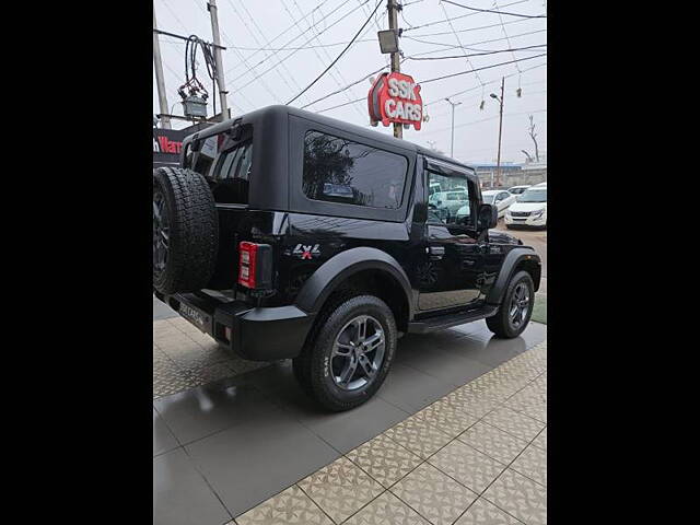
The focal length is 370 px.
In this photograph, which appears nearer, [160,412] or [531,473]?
[531,473]

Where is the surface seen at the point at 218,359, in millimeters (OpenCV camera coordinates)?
(-1173, 861, 3248)

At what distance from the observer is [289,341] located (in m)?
2.11

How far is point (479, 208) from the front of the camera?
3.50 metres

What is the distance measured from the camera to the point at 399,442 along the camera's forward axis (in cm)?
218

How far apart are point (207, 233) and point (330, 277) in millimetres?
766

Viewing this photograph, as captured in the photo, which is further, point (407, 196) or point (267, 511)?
point (407, 196)

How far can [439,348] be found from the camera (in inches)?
147

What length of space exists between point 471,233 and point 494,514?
228 cm

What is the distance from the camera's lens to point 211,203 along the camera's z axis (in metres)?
2.18

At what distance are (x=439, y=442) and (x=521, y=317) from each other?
2437mm

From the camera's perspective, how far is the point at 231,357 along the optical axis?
10.8 feet

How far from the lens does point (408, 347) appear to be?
12.3ft

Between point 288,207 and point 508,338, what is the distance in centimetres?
309

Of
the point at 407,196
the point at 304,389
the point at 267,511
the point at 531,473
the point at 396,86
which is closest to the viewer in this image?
the point at 267,511

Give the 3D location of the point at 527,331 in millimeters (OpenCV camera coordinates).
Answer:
(2102, 821, 4316)

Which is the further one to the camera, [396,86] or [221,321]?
[396,86]

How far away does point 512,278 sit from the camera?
3.85 meters

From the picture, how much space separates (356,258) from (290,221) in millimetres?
499

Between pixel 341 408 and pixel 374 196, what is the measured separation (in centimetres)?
148

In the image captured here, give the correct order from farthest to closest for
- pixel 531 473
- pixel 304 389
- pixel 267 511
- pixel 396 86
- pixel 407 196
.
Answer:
pixel 396 86
pixel 407 196
pixel 304 389
pixel 531 473
pixel 267 511

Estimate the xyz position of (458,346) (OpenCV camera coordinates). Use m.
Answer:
(1.14, 0.88, 3.82)

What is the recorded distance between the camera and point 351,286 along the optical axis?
2561mm
